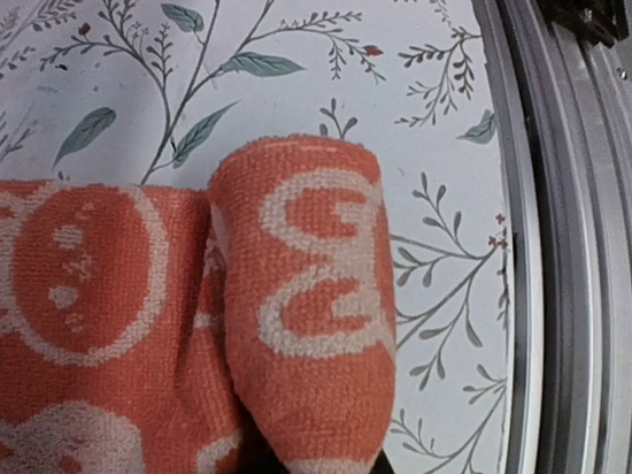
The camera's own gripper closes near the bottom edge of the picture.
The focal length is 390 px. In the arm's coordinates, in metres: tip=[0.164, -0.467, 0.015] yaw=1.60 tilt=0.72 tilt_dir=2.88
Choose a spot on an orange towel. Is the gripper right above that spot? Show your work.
Orange towel: at (133, 315)
Spot straight below the gripper: (315, 442)
Offset right in the picture ≈ -0.050 m
Offset up in the picture ≈ 0.034 m
Picture right, in the arm's axes = (cos(yaw), sin(yaw)) = (cos(1.60), sin(1.60)) = (-0.029, 1.000)
Picture up, in the arm's axes = (-sin(yaw), cos(yaw)) = (-1.000, -0.029)
Move = offset right × picture right + offset up × picture up = -0.050 × (-0.029, 1.000) + 0.034 × (-1.000, -0.029) = (-0.033, -0.051) m
Goal = tip + move = (0.164, -0.467) + (-0.033, -0.051) = (0.131, -0.518) m
Distance to move = √((-0.033)² + (-0.051)²) = 0.061 m
Lined up (within 0.02 m)? 0.061 ≥ 0.02, so no
